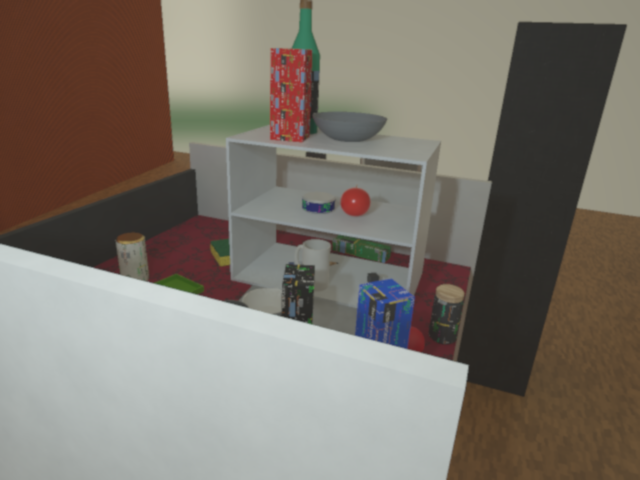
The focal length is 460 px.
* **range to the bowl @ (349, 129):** 40 inches
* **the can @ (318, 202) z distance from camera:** 44 inches
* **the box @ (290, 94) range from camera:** 40 inches
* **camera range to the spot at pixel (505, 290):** 76 inches
